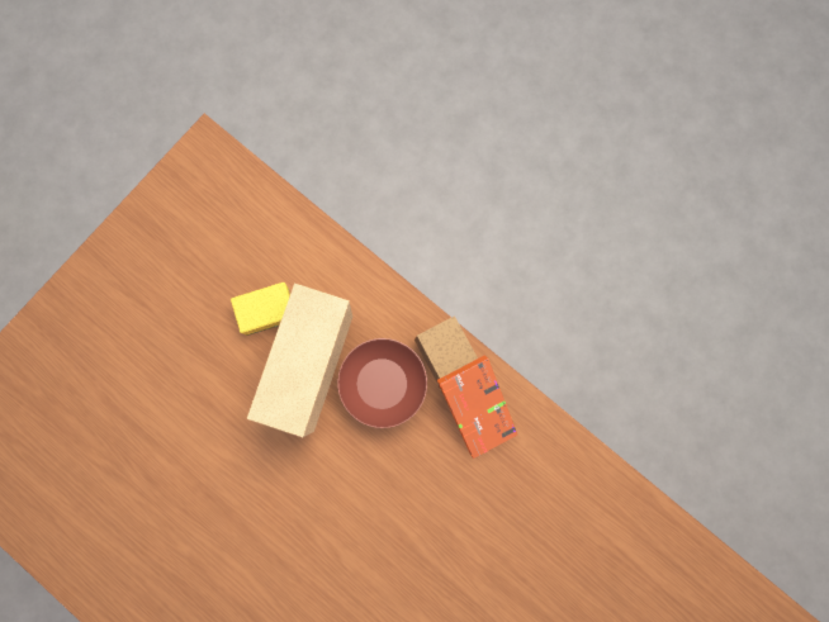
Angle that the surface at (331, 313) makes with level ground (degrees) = 0
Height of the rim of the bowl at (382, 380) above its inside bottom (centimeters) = 5.4
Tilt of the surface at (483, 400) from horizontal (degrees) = 31
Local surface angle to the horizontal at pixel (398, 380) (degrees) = 1
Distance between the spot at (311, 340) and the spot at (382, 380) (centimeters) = 17.7
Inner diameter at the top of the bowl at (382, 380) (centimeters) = 13.0
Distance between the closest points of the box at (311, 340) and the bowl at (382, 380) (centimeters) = 1.1
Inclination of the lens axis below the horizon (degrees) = 80
